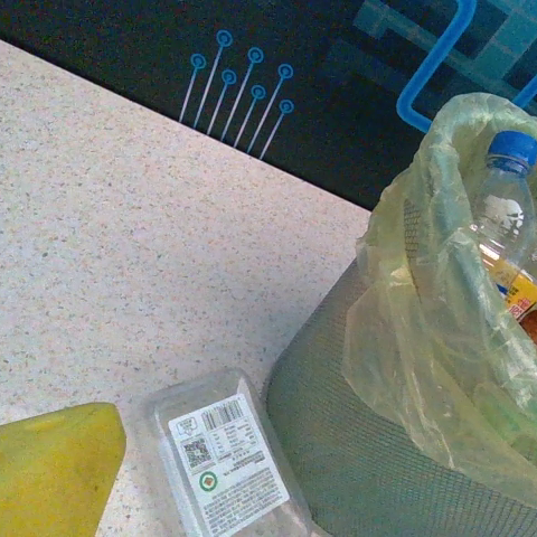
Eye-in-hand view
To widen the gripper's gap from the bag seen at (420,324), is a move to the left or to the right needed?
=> left
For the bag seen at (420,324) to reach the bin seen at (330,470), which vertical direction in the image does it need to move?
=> down
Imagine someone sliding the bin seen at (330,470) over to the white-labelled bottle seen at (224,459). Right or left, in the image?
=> left
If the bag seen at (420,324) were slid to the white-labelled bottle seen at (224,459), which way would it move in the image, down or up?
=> down
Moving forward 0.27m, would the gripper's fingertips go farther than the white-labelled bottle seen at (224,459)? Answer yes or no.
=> yes
